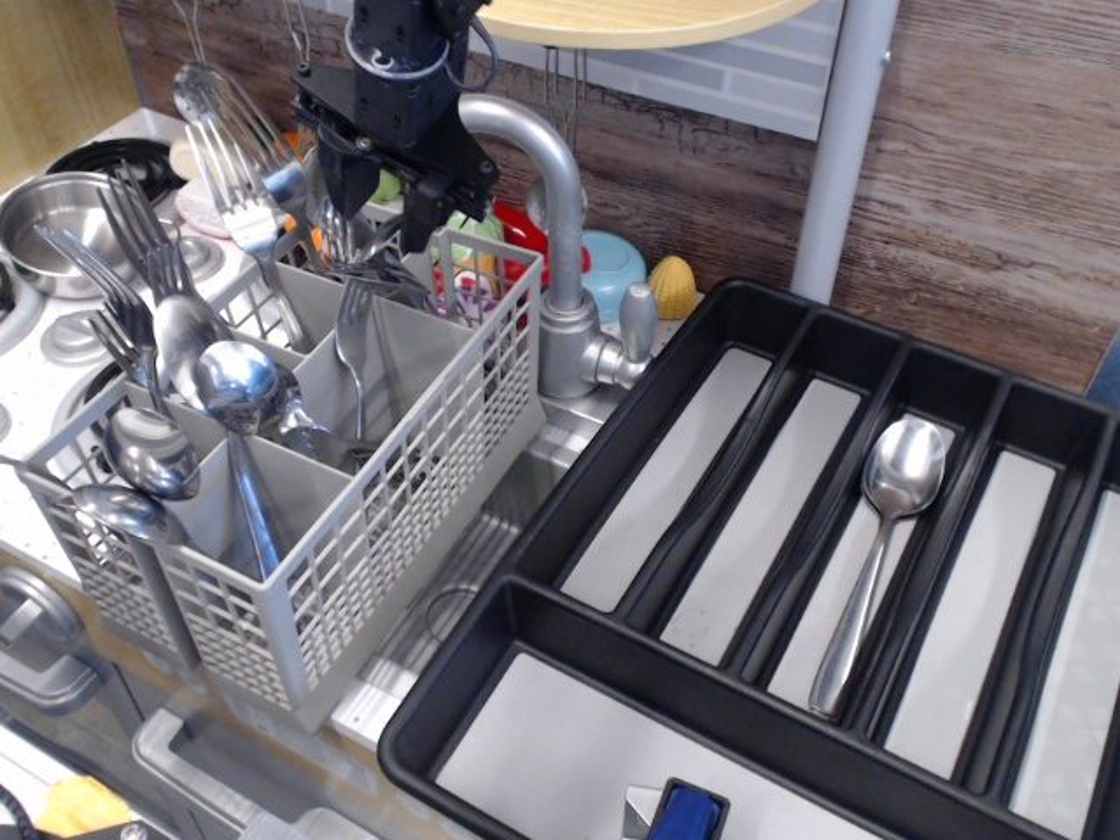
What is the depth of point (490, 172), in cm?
45.4
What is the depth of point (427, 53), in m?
0.414
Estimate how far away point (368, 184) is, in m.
0.514
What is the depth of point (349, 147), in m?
0.471
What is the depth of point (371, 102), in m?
0.437
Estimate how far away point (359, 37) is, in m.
0.410
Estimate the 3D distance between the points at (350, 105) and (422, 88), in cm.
4.6
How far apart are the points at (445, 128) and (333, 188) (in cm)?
6.7
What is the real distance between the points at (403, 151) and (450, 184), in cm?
2.8
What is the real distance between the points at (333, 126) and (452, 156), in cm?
5.8
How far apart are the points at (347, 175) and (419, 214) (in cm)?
4.1
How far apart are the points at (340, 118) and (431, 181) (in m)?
0.047
